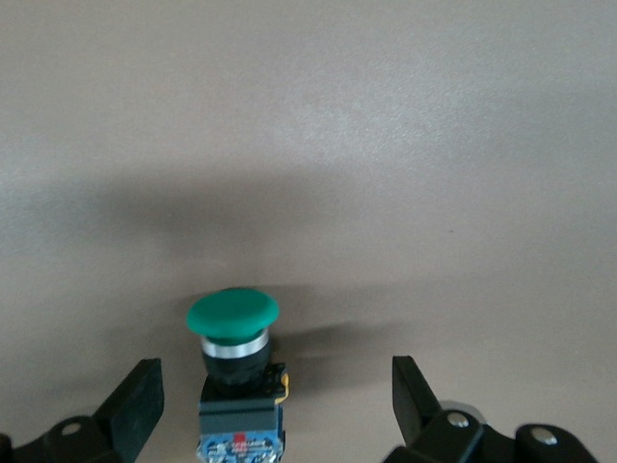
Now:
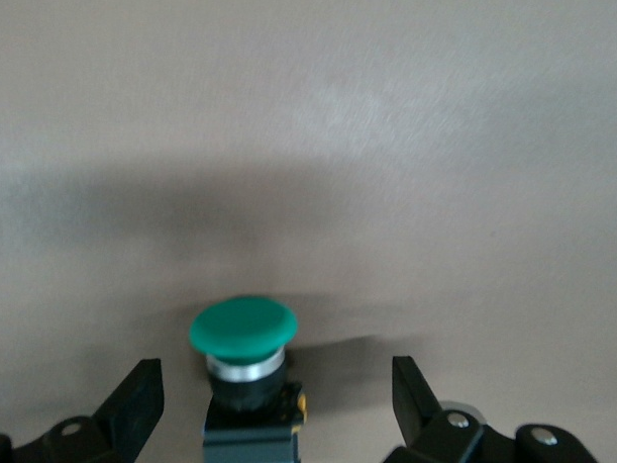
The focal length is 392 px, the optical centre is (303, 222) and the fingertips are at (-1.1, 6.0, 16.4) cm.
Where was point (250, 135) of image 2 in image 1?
[238, 149]
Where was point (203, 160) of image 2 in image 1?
[197, 170]
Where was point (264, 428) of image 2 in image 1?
[251, 399]
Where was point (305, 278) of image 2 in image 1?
[288, 271]
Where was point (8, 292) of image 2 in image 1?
[30, 287]
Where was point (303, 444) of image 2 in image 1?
[288, 418]
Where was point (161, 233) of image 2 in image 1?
[161, 234]
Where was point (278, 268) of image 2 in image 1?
[263, 263]
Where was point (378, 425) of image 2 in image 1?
[356, 402]
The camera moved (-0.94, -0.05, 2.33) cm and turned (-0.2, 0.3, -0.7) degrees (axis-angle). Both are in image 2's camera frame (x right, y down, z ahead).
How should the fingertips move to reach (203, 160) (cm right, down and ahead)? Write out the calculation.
In image 1: (197, 170)
Lens distortion: small
Without the rotation = (197, 170) rotated by (0.2, -0.3, 0.7) degrees = (195, 167)
Disparity in x = 195 - 203 = -8 px, too small to triangulate
Depth by eye ≈ 15.0 cm
Right of the camera = (x - centre x) · depth / focal length = (203 - 303) · 15.0 / 392 = -3.8 cm
Down from the camera = (y - centre y) · depth / focal length = (160 - 222) · 15.0 / 392 = -2.4 cm
Offset = (right, down, depth) - fingertips = (-3.8, -2.4, 15.0) - (-1.1, 6.0, 16.4) = (-2.7, -8.4, -1.4) cm
Between the fingers? no
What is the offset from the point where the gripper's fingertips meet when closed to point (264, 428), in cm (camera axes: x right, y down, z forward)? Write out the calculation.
In image 1: (251, 399)
Lens distortion: small
Without the rotation = (251, 399) rotated by (0.2, -0.3, 0.7) degrees = (247, 397)
Disparity in y = 397 - 428 = -31 px
Pixels from centre = 397 - 222 = 175 px
Depth = (focal length · move down - pixels from centre · move ahead) / disparity = (392 · (-0.05) - 175 · 2.33) / (-31) = (-19.6 - 407.75) / (-31) = -427.35 / (-31) = 13.8 cm
Right of the camera = (x - centre x) · depth / focal length = (264 - 303) · 13.8 / 392 = -1.4 cm
Down from the camera = (y - centre y) · depth / focal length = (428 - 222) · 13.8 / 392 = 7.3 cm
Offset = (right, down, depth) - fingertips = (-1.4, 7.3, 13.8) - (-1.1, 6.0, 16.4) = (-0.3, 1.3, -2.6) cm
Between the fingers? maybe
